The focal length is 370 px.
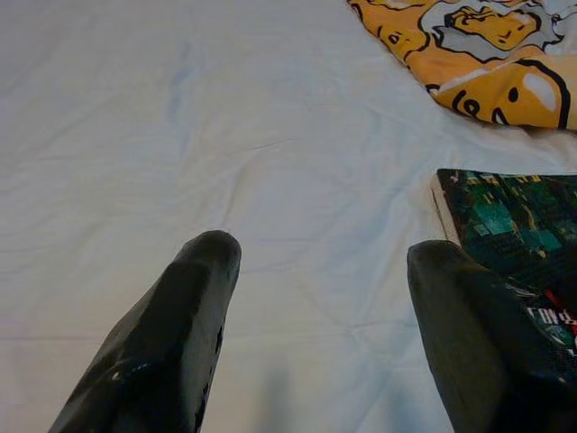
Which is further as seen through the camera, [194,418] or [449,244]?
[449,244]

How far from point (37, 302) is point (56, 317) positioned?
18mm

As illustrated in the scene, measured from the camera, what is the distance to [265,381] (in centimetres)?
18.5

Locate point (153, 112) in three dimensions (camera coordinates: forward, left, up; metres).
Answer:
(0.362, 0.138, 0.103)

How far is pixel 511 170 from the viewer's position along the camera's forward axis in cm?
29.6

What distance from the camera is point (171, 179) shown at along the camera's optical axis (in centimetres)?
29.1

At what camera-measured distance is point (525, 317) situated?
6.3 cm

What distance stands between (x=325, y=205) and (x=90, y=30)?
1.567 ft

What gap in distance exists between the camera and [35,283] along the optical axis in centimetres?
22.2

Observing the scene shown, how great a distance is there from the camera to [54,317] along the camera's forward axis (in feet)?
0.678

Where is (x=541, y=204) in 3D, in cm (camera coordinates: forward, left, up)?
(25.0, -17.1, 0.8)

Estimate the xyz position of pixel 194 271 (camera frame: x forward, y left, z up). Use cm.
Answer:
(7.6, 2.0, -1.2)

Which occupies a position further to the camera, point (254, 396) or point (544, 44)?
point (544, 44)

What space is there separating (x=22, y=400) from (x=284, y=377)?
0.128m

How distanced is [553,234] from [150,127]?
0.336 metres

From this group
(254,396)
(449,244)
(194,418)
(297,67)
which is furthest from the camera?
(297,67)

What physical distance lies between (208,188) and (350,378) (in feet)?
0.564

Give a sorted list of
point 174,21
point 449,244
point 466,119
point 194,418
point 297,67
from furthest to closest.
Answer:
point 174,21, point 297,67, point 466,119, point 449,244, point 194,418

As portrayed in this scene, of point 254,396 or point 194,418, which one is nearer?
point 194,418

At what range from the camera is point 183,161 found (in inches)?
12.12

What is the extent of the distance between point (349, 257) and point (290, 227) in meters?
0.046

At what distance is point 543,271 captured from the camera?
216 millimetres

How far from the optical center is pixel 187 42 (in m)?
0.488
